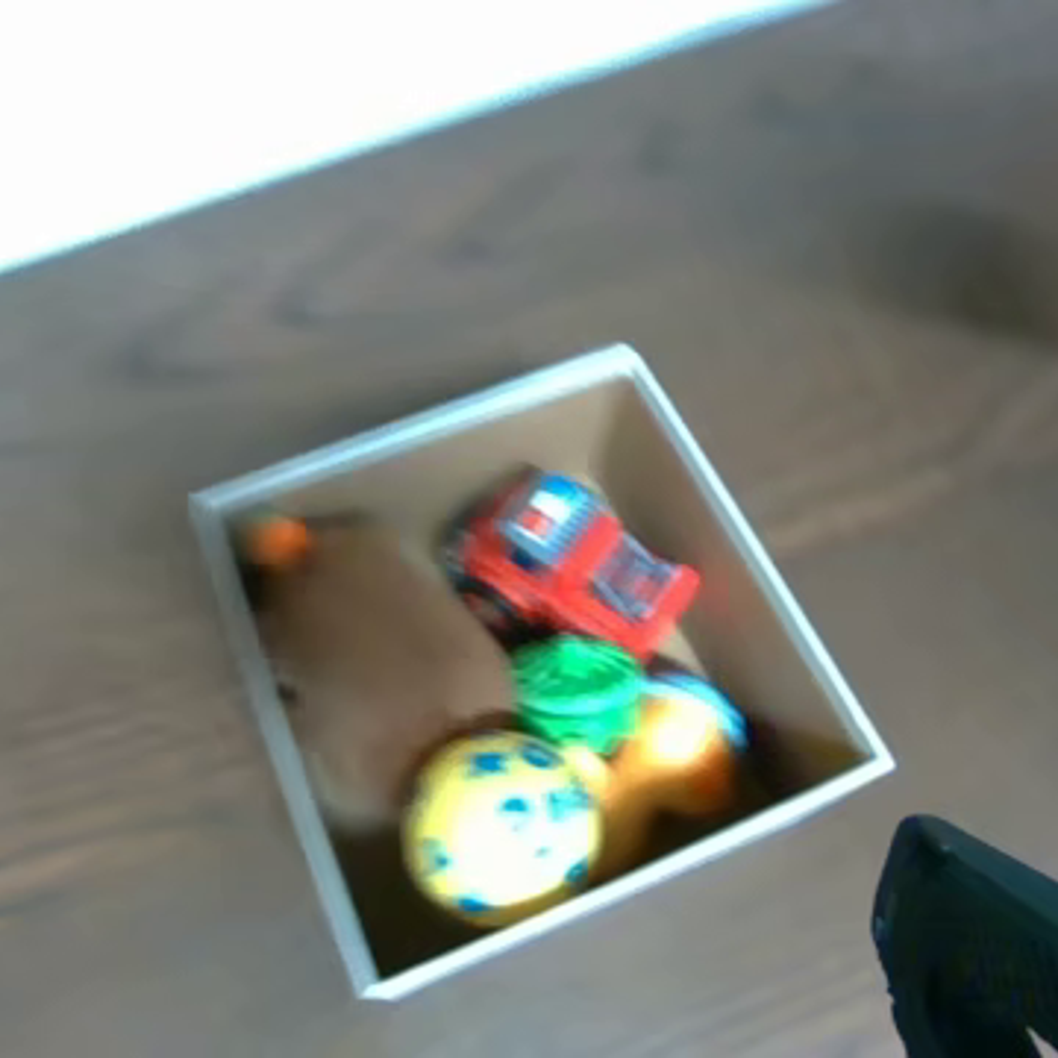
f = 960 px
Operator: How far is the green toy near (x=580, y=674) from me, looking through this camera? Roughly is fine. Say it as you would aloud.
Robot: thirty-six centimetres
Operator: Does the ball near (x=501, y=836) surpass 8 centimetres in width?
Robot: no
Operator: What's the camera's distance to the ball near (x=501, y=836)? Roughly is fine. Say it as you would aloud.
Robot: thirty centimetres
